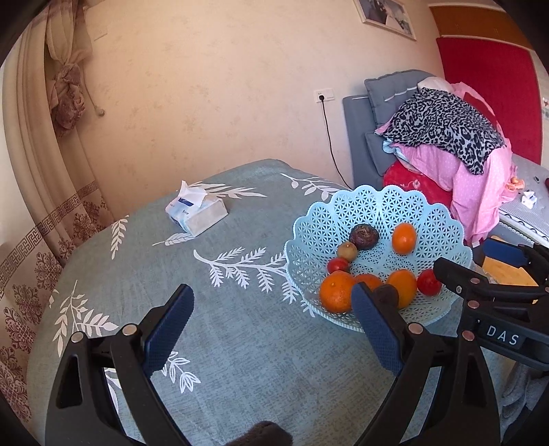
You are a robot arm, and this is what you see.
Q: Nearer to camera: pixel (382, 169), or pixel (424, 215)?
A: Pixel (424, 215)
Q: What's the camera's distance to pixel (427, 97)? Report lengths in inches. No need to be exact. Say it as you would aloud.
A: Thirty-nine inches
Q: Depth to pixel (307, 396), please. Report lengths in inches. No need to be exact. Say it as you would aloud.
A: Five inches
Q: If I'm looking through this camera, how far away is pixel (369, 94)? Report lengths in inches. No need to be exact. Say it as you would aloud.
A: Forty-seven inches
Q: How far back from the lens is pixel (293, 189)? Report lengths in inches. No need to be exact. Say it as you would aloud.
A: Eighteen inches
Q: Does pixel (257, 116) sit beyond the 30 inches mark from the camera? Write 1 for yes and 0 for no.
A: 1
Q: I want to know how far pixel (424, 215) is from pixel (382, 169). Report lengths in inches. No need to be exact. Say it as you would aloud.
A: Fifty-two inches
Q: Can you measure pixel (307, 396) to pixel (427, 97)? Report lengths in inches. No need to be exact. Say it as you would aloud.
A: Seventy inches
